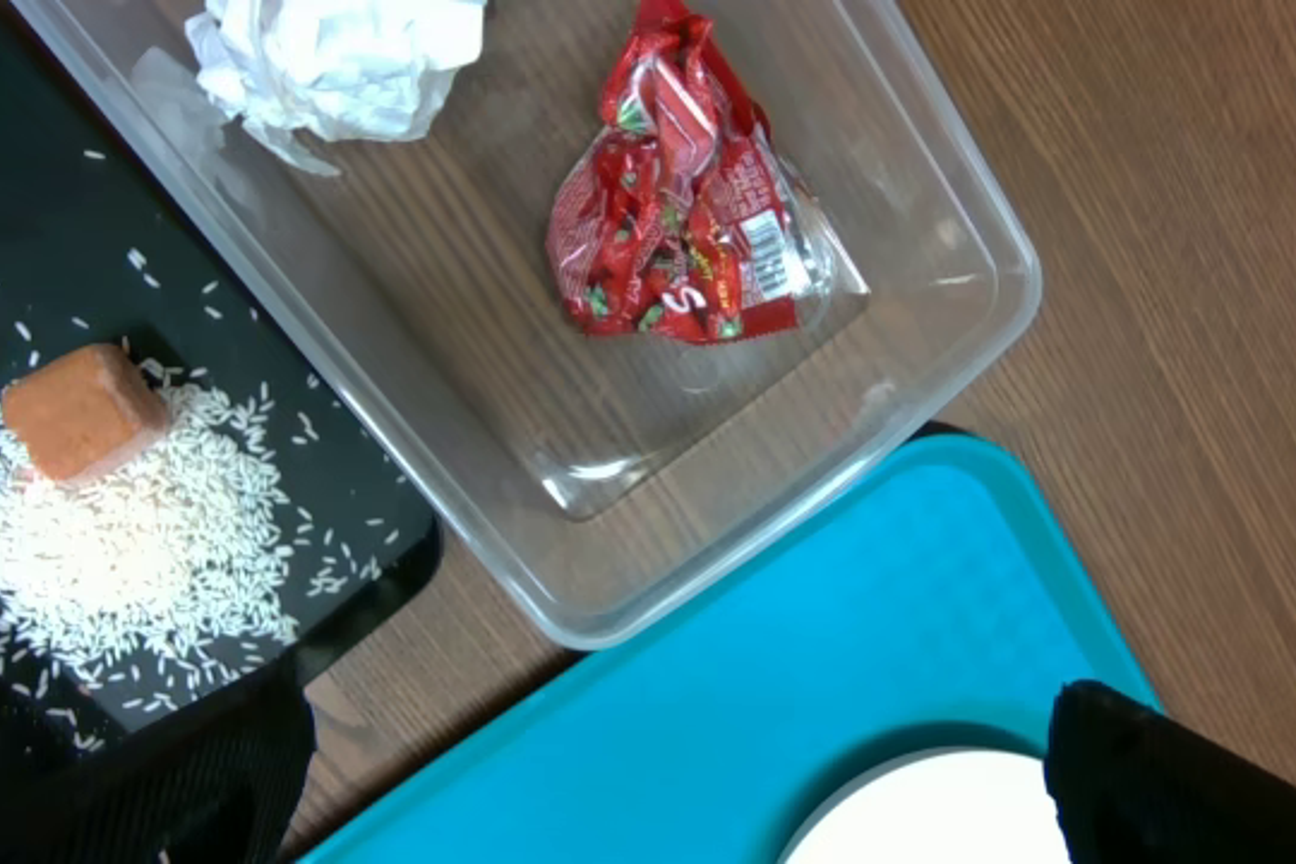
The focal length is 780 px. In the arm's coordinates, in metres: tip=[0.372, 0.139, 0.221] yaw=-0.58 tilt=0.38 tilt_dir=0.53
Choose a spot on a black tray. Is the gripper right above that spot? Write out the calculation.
Black tray: pixel (37, 214)
Spot straight below the gripper: (580, 453)
Gap right in the picture ≈ -0.190 m
Gap up in the picture ≈ 0.088 m
Picture right, in the arm's axes = (cos(yaw), sin(yaw)) = (cos(-0.58), sin(-0.58)) = (0.836, -0.548)
Picture up, in the arm's axes = (-sin(yaw), cos(yaw)) = (0.548, 0.836)
Move = gap right * picture right + gap up * picture up = -0.190 * (0.836, -0.548) + 0.088 * (0.548, 0.836) = (-0.111, 0.178) m
Target = tip + move = (0.372, 0.139) + (-0.111, 0.178) = (0.261, 0.317) m
Length of the move = sqrt((-0.111)^2 + 0.178^2) = 0.210 m
Lined up (within 0.02 m)? 0.210 >= 0.02, so no
